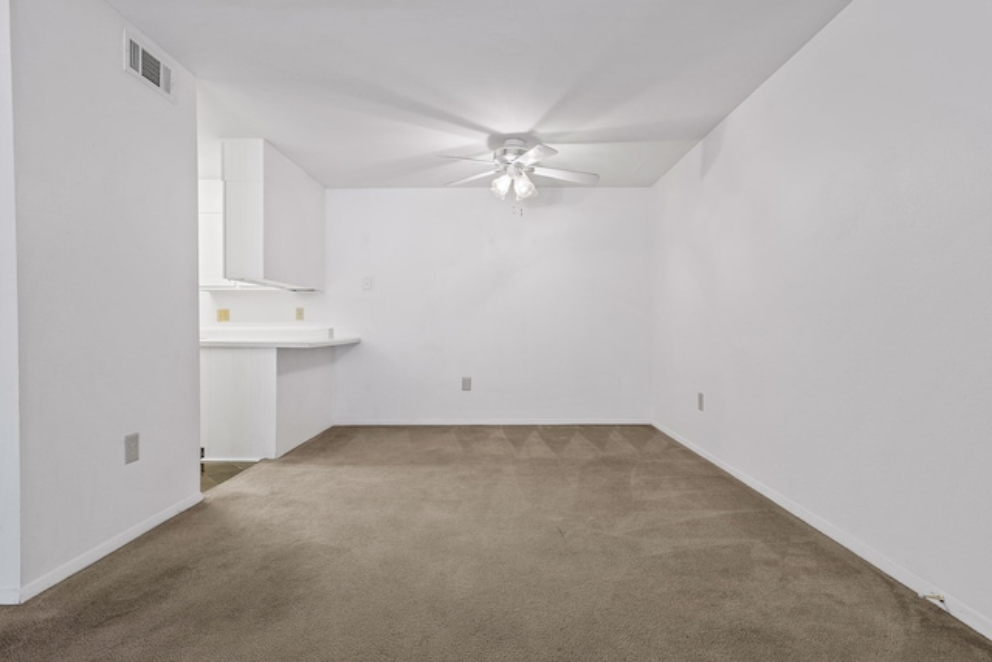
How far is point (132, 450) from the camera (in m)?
2.035
